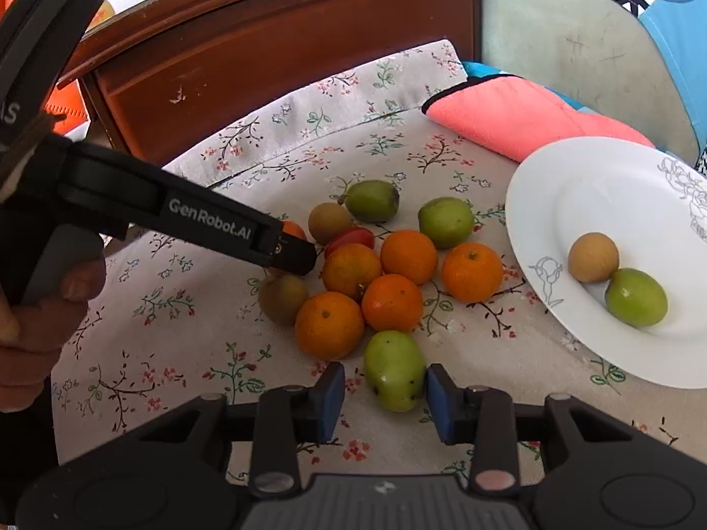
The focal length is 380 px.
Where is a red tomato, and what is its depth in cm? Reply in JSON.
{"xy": [349, 238], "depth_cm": 21.2}
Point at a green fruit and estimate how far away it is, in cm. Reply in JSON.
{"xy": [393, 371], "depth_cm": 15.1}
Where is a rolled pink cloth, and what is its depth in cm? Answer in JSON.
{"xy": [519, 119], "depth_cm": 27.4}
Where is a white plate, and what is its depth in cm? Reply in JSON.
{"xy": [691, 348], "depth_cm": 15.1}
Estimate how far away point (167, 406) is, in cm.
17.8
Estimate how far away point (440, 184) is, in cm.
26.4
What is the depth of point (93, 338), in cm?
21.1
